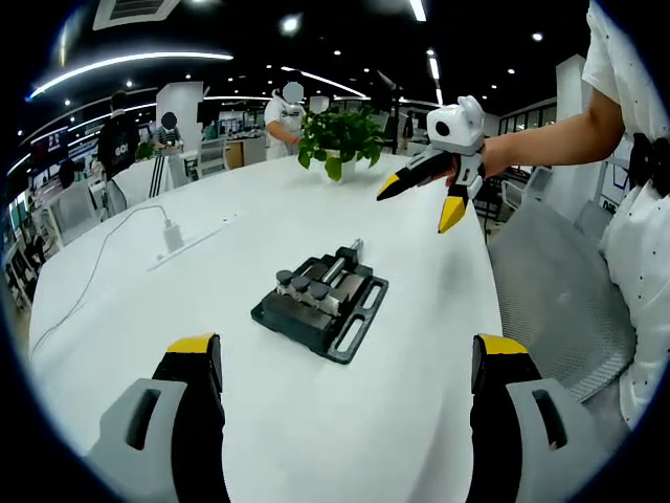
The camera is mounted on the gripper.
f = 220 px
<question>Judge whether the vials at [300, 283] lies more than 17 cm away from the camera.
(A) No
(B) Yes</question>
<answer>B</answer>
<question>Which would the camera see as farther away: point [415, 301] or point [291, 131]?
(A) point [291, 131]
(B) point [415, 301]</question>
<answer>A</answer>
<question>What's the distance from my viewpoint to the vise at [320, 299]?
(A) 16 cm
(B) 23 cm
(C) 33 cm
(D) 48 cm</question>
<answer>B</answer>
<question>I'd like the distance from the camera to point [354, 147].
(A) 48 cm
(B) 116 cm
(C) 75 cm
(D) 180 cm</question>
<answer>C</answer>
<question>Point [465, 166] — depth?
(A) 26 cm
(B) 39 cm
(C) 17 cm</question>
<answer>A</answer>
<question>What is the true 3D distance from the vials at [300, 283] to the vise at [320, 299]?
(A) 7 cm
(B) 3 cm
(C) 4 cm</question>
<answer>B</answer>
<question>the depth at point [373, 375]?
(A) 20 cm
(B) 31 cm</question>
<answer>A</answer>
